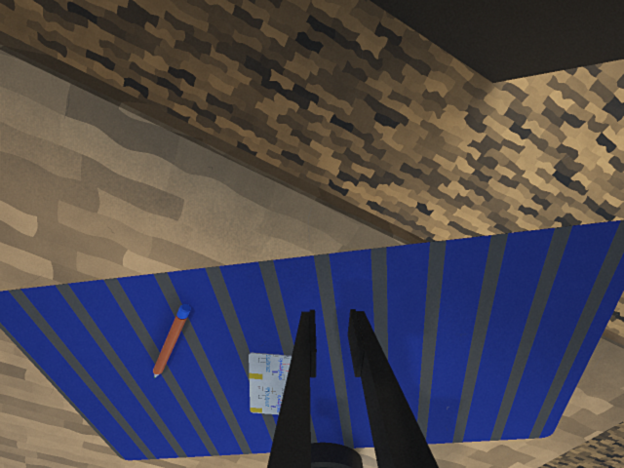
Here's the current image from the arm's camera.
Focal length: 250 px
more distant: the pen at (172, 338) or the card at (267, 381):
card
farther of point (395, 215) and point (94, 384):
point (395, 215)
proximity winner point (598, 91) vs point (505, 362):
point (505, 362)
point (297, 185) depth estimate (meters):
0.155
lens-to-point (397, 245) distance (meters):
0.165
